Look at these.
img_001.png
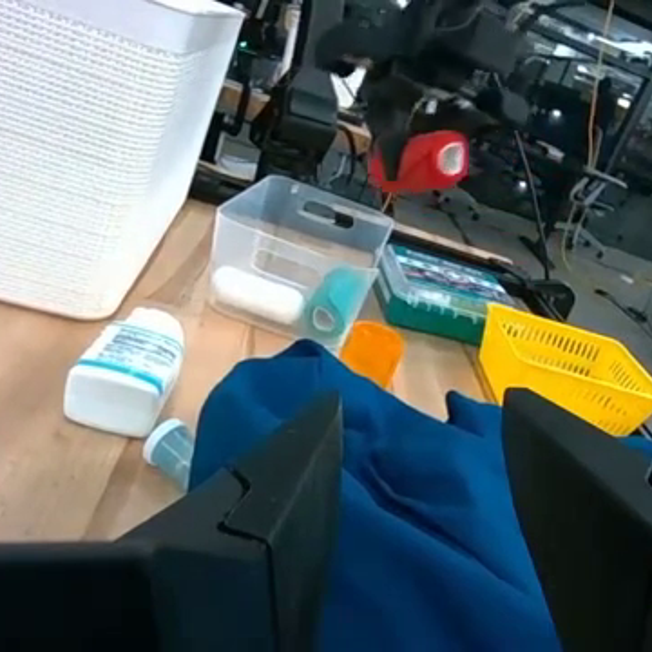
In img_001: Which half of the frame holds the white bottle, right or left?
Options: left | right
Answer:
left
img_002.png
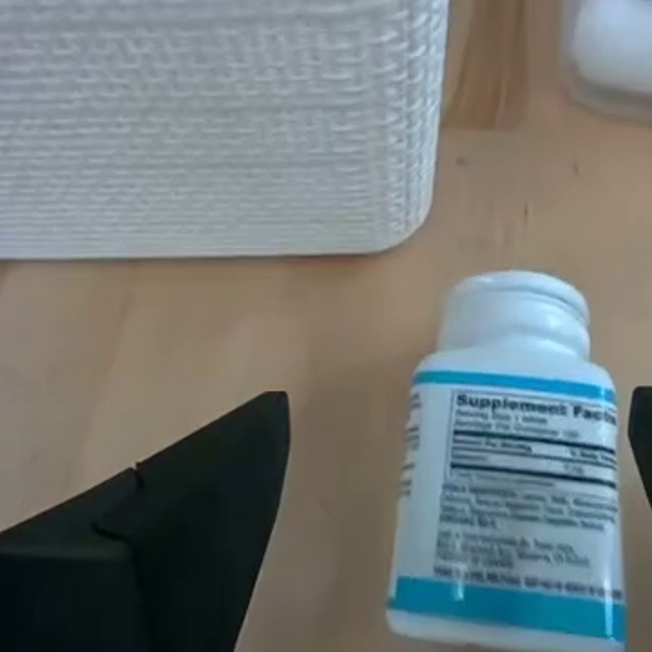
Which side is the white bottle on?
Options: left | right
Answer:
right
